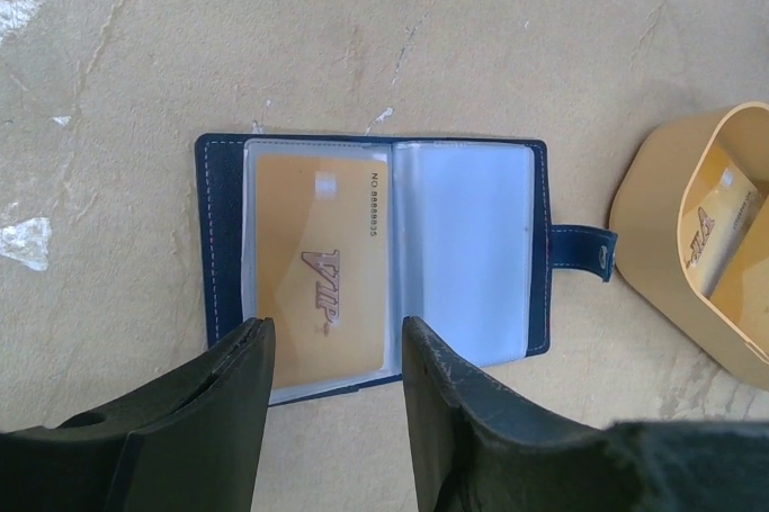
Is the arm lined up on the card holder near <479, 248>, give or take 4cm?
No.
How far does the camera sit from the gold credit card near <320, 194>? Give it in centimeters. Tell me briefly.
Maybe 17.9cm.
Along the gripper's pointing direction, how far is the fingertip plane from the card holder near <479, 248>? Give it in centimeters. Tell me briefly.
Approx. 5.8cm.
What's the left-right separation from the fingertips to the gold credit card near <320, 194>? Give it in centimeters. Tell me briefly.
Something like 0.8cm left.
